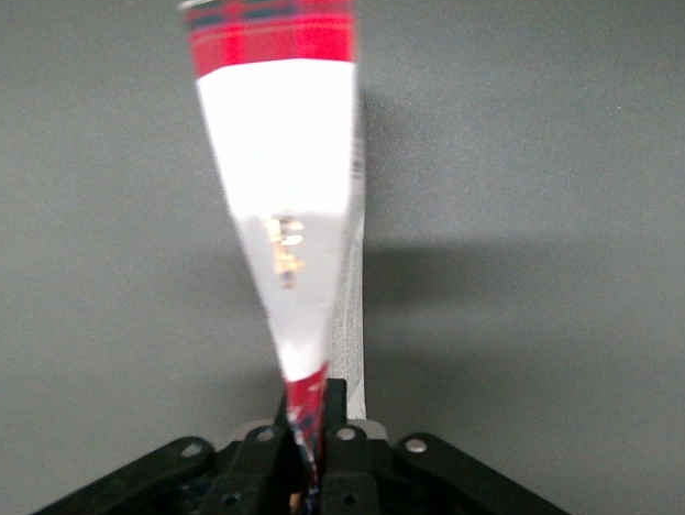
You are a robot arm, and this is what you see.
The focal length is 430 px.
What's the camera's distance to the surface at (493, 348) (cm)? 21.2
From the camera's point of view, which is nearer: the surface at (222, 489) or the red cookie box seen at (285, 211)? surface at (222, 489)
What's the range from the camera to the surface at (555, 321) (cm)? 20.8
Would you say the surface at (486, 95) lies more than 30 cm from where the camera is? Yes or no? No
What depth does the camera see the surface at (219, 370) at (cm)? 22.5
